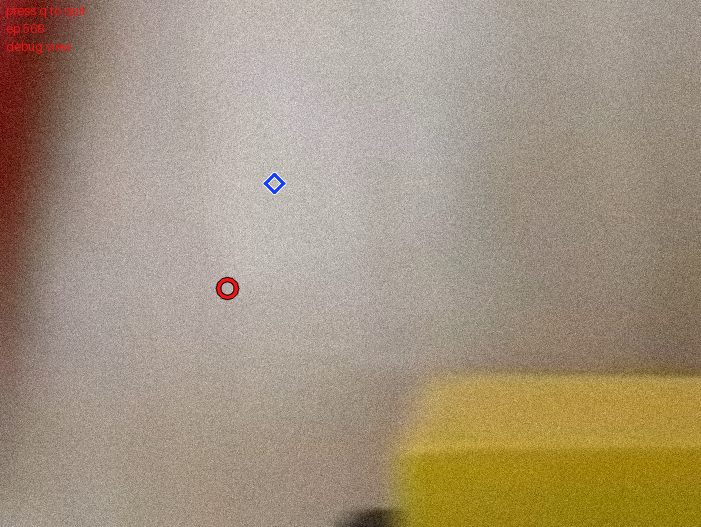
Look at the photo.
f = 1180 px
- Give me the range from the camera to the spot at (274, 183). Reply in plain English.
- About 13.0 cm from the camera.
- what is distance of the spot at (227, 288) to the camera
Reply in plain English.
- I'd say 13.1 cm.
